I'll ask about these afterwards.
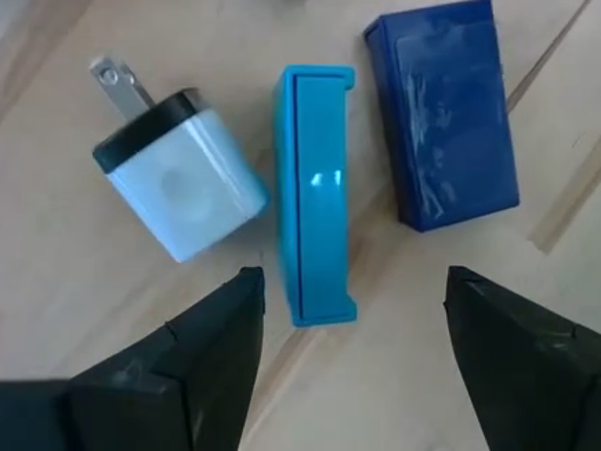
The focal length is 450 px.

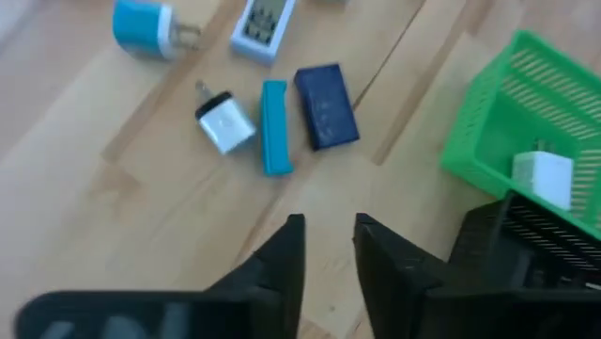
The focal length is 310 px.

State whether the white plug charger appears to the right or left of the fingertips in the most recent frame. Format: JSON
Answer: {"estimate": "right"}
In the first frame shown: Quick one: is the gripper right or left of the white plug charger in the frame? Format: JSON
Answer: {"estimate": "right"}
